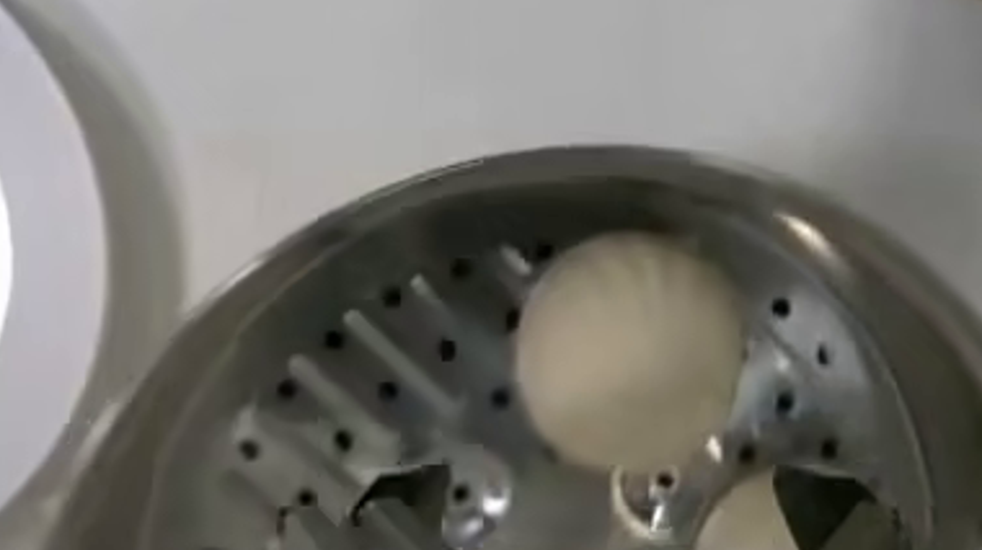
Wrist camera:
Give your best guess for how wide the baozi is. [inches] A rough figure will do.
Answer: 3 inches
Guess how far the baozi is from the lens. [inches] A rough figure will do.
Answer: 10 inches
